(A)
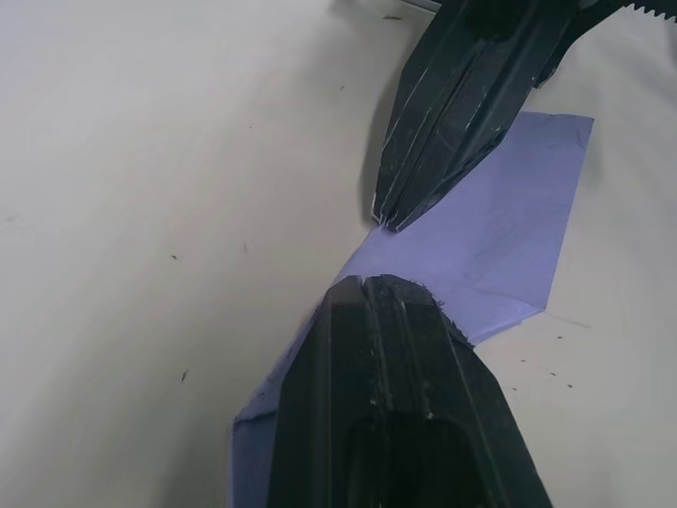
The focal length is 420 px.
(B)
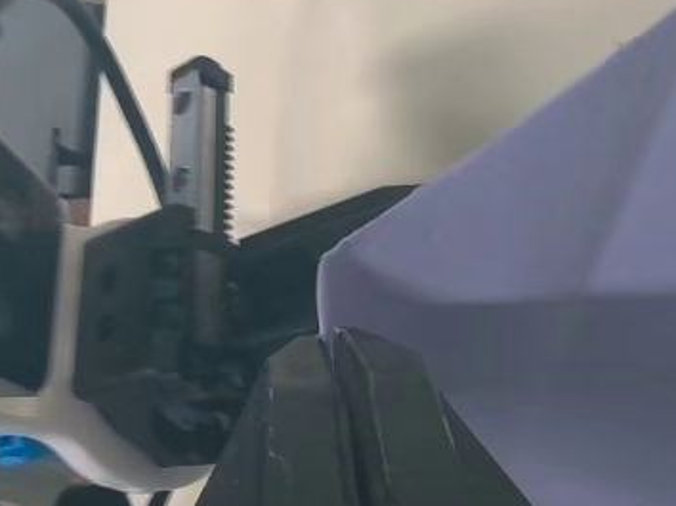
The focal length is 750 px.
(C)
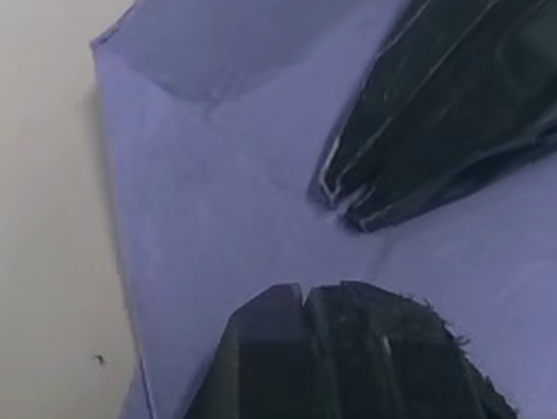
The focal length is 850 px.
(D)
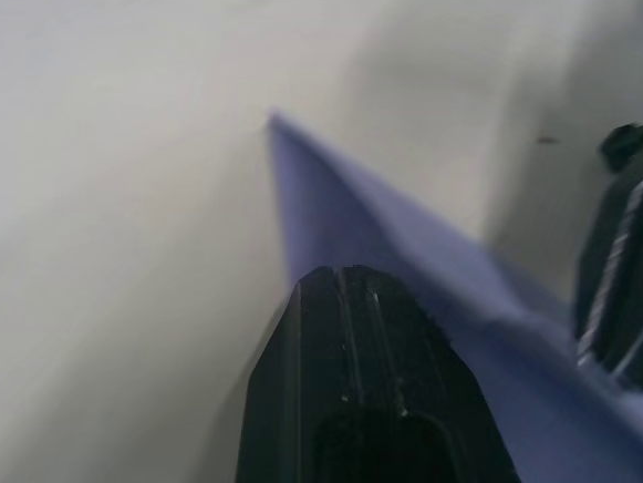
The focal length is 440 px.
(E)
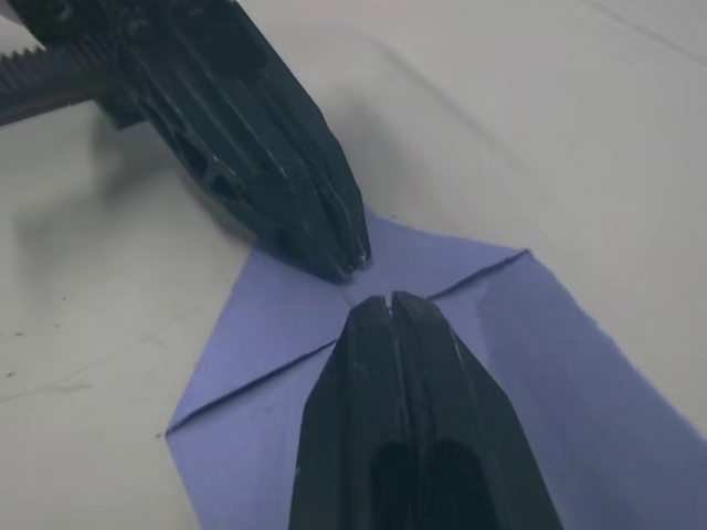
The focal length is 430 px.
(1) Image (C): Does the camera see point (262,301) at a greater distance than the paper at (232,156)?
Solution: No
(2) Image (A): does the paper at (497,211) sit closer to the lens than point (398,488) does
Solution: No
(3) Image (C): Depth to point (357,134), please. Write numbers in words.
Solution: Eleven centimetres
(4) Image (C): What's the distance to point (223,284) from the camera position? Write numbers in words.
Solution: Ten centimetres
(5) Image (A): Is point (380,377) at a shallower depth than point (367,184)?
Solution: Yes
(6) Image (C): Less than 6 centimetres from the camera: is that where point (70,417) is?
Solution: No
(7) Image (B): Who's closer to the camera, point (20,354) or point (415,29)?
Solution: Point (20,354)
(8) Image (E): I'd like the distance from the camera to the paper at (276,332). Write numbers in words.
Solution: Ten centimetres
